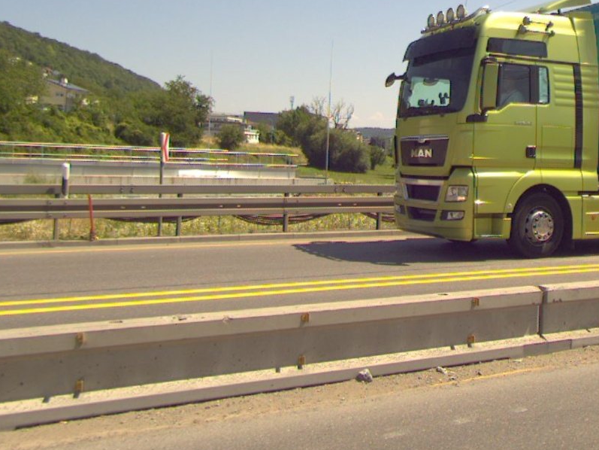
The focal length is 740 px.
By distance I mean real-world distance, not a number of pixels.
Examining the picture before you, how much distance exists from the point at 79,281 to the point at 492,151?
5938 millimetres

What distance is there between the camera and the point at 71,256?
10.3 meters

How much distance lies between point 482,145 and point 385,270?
2.70 metres

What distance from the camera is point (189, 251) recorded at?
10860 millimetres

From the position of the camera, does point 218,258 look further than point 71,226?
No

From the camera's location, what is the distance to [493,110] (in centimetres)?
1073

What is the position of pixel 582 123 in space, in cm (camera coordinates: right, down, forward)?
(452, -154, 1127)

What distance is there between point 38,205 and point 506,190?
24.1ft

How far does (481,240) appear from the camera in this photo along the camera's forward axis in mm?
12352

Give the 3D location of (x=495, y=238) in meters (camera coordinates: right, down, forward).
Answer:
(3.44, 0.25, 12.68)

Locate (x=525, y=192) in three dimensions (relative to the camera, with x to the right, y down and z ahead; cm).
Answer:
(346, -47, 1097)

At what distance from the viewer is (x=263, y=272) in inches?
360

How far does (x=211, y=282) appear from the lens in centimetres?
846

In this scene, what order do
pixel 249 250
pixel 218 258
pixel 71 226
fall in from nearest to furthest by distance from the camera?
pixel 218 258
pixel 249 250
pixel 71 226

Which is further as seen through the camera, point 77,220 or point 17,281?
point 77,220

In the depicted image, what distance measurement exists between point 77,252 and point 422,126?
5.69 m

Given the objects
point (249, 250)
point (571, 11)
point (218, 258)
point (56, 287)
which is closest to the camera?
point (56, 287)

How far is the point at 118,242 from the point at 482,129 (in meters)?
5.75

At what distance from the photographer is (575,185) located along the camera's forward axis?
11292 millimetres

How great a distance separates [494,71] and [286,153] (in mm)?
25764

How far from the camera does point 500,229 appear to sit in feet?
35.7

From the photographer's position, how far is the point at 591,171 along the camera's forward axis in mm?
11410
